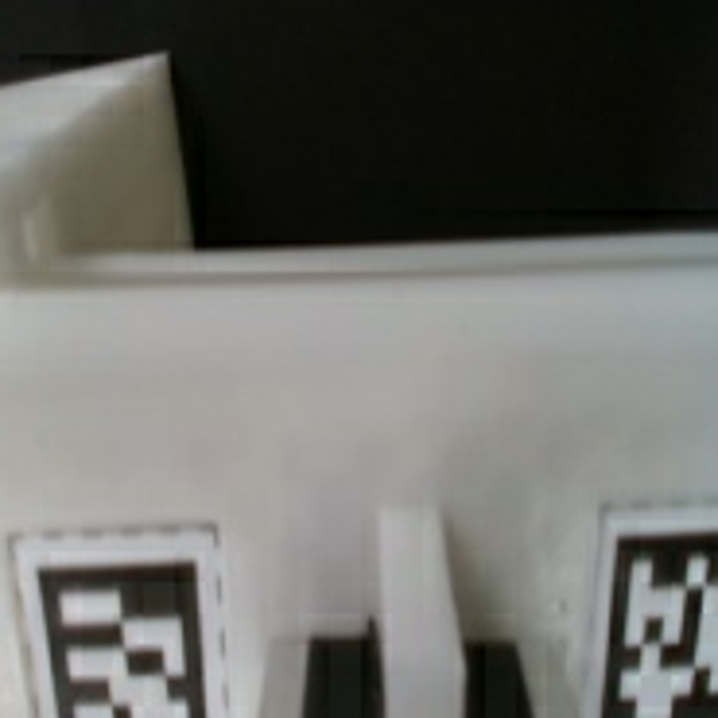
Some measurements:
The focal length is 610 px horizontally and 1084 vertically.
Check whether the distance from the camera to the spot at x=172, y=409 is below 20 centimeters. yes
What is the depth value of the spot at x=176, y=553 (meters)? 0.109
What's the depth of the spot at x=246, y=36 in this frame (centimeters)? 14.1
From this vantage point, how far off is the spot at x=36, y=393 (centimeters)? 10.2
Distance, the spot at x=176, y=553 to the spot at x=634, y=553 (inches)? 3.2
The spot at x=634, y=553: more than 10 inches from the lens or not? no
